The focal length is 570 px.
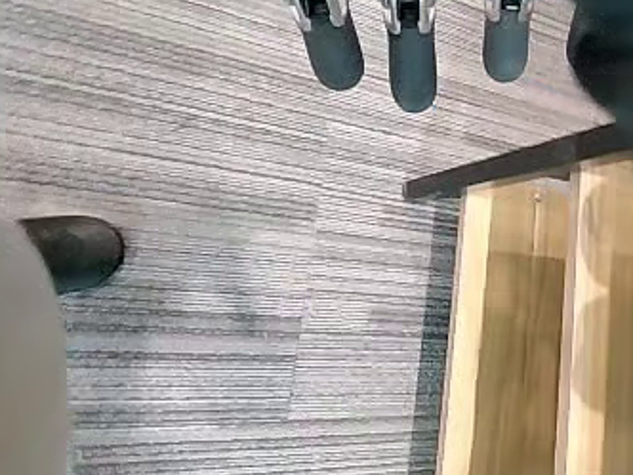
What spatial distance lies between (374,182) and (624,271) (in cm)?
31.3

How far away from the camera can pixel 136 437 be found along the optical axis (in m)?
0.566

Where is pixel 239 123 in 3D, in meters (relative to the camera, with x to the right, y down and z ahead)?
(-0.074, -0.115, 0.594)

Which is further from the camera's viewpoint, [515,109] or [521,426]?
[515,109]

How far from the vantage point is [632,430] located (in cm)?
37.7

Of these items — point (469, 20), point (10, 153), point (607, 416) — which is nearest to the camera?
point (607, 416)

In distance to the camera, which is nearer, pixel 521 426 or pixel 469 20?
pixel 521 426

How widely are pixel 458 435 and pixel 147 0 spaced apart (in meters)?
0.504

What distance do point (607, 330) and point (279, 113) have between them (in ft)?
1.256

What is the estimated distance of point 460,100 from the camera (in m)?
0.674

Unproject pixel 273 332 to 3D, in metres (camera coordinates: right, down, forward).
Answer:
(-0.038, 0.092, 0.601)

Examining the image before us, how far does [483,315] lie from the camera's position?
557 millimetres

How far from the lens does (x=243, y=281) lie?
59.2 centimetres

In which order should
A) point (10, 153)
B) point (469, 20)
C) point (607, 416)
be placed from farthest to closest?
point (469, 20) → point (10, 153) → point (607, 416)

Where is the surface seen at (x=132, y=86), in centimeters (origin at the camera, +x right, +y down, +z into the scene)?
(-16.3, -14.0, 56.8)

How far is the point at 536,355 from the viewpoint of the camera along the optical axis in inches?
22.36

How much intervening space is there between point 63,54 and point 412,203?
0.358 meters

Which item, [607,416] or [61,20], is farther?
[61,20]

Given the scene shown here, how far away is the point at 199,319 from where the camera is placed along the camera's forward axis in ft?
1.905

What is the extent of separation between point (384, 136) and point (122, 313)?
30.7cm

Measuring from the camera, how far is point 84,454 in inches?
21.83

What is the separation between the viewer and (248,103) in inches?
23.48

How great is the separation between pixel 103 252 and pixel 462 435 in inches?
14.07
